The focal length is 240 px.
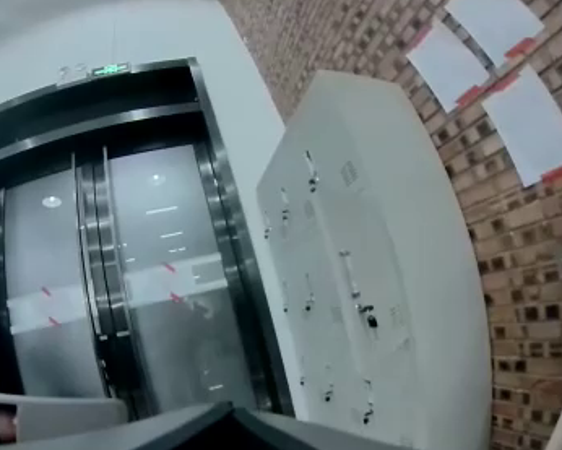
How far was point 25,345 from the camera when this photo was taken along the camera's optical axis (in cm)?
94.6

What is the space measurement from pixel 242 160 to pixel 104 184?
1.040 m

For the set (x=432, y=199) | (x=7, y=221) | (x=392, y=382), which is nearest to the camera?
(x=392, y=382)

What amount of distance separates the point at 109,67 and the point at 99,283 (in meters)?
1.878

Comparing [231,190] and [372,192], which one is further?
[231,190]

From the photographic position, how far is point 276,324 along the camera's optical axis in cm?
138.0

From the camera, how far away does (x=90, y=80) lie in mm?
1596

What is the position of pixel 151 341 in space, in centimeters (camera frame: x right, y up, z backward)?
(-81.0, -73.2, -128.8)

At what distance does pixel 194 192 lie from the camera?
5.745 feet

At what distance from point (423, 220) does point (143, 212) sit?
1631 mm

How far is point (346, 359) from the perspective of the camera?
0.894m

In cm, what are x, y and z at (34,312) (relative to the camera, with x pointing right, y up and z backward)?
(-162.4, -51.9, -105.1)

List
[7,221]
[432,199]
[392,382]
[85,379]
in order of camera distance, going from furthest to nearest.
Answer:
1. [7,221]
2. [85,379]
3. [432,199]
4. [392,382]

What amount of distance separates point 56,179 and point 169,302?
133.7 centimetres

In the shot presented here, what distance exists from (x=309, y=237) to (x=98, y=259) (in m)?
1.365

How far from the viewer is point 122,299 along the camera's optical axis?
4.272 feet

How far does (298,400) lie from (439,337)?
101.6 cm

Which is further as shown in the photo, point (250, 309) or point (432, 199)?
point (250, 309)

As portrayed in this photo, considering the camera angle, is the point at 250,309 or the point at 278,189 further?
the point at 250,309

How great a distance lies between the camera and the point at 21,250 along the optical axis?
3.788 ft

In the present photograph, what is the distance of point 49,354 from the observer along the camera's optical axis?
0.991m

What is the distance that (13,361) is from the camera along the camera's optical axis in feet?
2.843

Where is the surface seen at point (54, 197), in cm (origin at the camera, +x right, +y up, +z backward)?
(-164.2, 28.9, -136.7)
